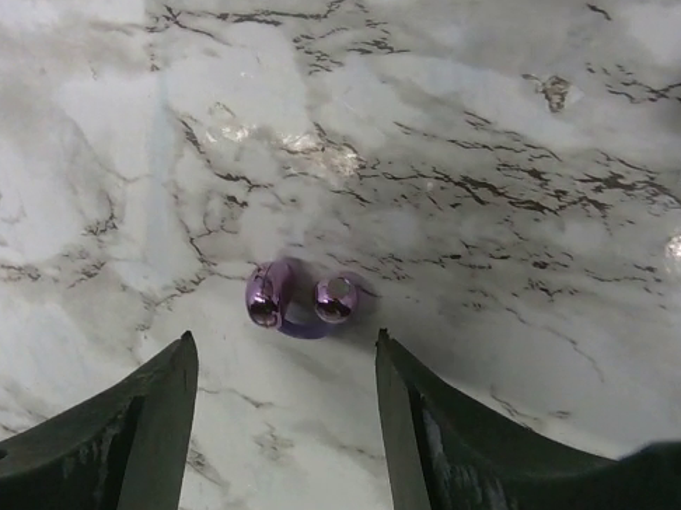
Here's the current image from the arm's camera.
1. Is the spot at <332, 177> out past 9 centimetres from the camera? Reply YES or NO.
YES
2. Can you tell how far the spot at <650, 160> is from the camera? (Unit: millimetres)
114 millimetres
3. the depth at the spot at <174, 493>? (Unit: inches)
5 inches
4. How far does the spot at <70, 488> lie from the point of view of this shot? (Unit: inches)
3 inches
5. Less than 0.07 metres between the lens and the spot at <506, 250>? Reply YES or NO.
NO
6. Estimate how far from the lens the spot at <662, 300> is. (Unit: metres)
0.12 metres
